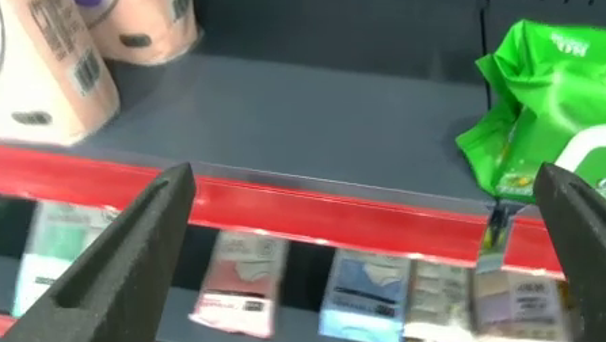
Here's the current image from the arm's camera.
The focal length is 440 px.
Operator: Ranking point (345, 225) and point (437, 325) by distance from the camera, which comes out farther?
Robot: point (437, 325)
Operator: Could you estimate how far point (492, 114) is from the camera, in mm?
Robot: ~303 mm
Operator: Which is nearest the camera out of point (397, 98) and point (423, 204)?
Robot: point (423, 204)
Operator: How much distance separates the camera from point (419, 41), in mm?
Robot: ~437 mm
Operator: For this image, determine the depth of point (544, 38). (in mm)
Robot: ~244 mm
